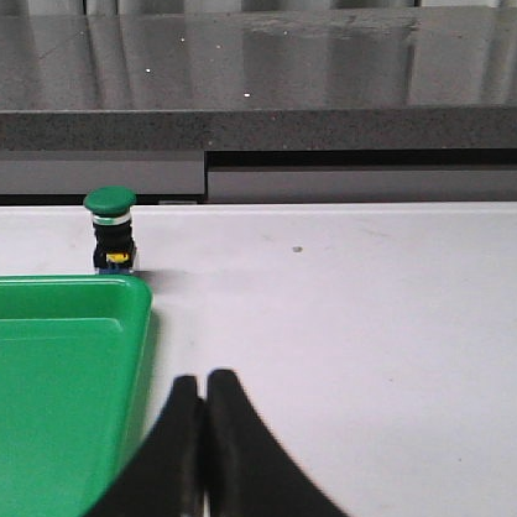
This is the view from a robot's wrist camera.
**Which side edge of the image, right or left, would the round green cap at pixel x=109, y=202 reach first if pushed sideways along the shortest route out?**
left

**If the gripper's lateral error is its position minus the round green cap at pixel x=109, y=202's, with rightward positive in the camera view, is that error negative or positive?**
positive

